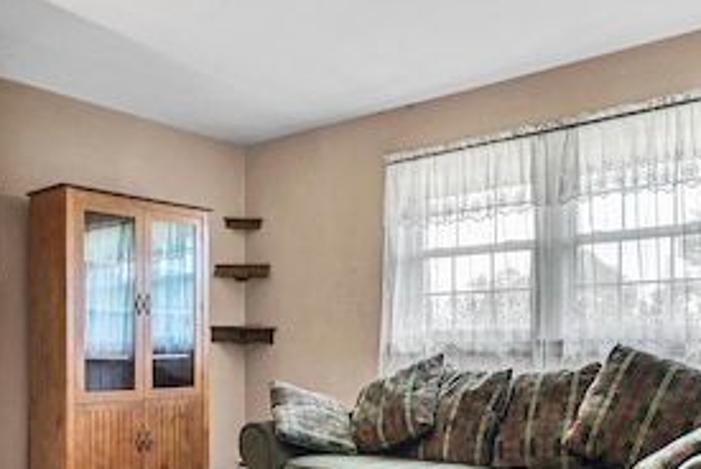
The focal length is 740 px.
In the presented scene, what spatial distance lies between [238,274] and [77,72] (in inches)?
68.6

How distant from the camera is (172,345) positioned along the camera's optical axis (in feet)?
14.6

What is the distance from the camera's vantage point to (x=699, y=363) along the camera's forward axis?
134 inches

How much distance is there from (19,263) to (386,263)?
2.13 metres

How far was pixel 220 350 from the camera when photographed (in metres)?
5.30

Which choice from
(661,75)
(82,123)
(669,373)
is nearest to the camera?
(669,373)

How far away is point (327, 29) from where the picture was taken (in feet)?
12.0

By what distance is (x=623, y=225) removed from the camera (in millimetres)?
3730

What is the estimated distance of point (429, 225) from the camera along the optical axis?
4.51m

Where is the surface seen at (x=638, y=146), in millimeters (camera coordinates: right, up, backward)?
(1406, 404, -3731)

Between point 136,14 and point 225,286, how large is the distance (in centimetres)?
233

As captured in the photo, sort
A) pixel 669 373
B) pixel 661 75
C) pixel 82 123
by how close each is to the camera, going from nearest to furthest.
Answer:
1. pixel 669 373
2. pixel 661 75
3. pixel 82 123

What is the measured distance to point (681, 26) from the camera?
3.62 metres

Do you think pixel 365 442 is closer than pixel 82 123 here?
Yes

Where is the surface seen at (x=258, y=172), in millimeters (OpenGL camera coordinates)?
(-669, 419, -5574)

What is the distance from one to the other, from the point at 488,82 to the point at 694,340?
185 cm

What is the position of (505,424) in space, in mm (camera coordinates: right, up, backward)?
(762, -939, -3534)

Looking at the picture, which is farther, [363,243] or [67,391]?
[363,243]

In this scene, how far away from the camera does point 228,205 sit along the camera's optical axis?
5.52 metres

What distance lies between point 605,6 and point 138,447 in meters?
3.26

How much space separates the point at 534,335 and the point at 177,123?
2.75 meters

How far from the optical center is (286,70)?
419 centimetres

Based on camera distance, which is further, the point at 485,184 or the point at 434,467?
the point at 485,184
